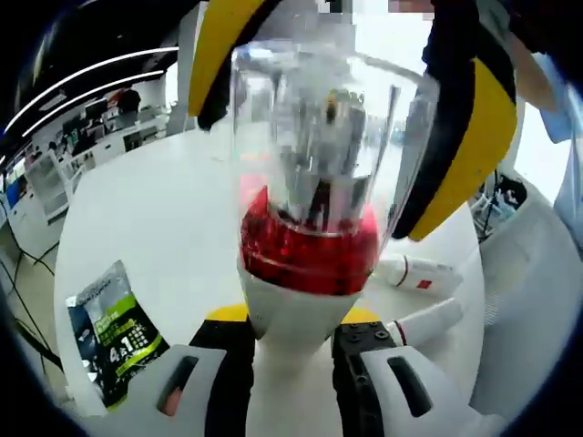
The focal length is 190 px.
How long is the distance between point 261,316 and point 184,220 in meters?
0.231

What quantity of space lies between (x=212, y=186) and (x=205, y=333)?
1.012 feet

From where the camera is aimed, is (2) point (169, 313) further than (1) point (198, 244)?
No

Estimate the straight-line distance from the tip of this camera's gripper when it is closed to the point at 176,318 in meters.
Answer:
0.111

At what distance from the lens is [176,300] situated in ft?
0.480

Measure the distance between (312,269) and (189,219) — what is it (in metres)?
0.251

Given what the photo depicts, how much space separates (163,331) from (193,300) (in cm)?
4.5

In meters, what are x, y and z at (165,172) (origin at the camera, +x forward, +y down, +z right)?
(0.384, -0.112, -0.315)

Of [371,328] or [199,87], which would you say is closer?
[199,87]

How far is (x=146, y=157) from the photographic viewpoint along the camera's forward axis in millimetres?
503

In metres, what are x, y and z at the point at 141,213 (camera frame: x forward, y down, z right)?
(0.249, -0.009, -0.257)

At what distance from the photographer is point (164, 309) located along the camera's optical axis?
0.444 feet

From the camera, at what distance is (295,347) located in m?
0.083

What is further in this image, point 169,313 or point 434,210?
point 169,313

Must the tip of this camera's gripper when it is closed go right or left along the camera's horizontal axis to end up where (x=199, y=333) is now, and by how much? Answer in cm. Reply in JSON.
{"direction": "left", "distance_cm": 3.7}

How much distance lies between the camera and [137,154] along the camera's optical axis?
0.552 meters

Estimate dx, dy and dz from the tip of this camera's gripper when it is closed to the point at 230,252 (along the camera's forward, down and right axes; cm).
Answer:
(8.1, -1.2, -6.9)

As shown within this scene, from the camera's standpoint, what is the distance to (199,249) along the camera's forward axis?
0.666 feet

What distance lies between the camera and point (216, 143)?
1.926 ft

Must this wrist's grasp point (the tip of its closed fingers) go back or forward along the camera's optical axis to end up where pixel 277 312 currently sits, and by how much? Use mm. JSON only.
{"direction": "back", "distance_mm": 64}

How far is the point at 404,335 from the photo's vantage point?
4.33 inches

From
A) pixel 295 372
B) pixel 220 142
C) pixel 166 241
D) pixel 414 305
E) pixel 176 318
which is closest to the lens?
pixel 295 372

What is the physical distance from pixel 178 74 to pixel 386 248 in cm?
347.3

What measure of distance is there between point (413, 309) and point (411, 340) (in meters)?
0.057

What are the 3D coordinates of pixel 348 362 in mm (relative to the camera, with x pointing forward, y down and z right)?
(54, 52, 19)

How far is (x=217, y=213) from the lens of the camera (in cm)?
26.3

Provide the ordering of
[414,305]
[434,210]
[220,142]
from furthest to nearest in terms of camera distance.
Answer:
1. [220,142]
2. [414,305]
3. [434,210]
